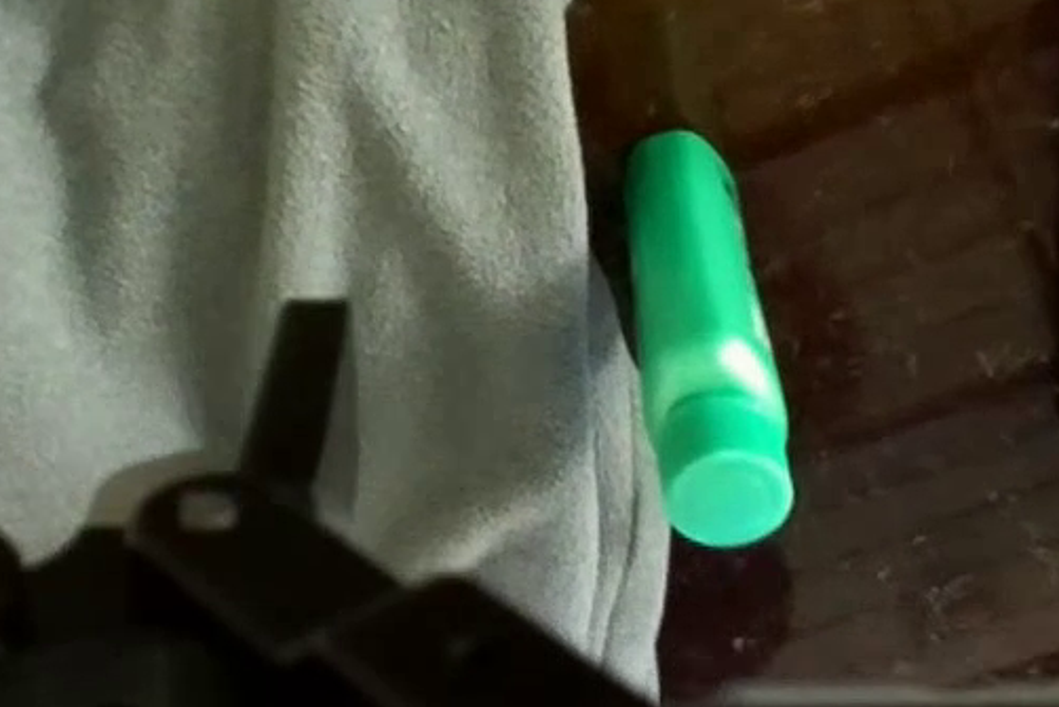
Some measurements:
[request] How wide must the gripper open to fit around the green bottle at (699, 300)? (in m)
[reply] Maybe 0.025 m.
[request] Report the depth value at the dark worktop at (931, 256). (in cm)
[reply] Roughly 35.5 cm.
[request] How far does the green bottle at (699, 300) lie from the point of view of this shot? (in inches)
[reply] Looks like 11.3 in.
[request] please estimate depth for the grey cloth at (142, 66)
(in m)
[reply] Estimated at 0.319 m.
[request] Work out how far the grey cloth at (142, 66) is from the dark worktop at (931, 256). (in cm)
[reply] Approximately 18.1 cm.
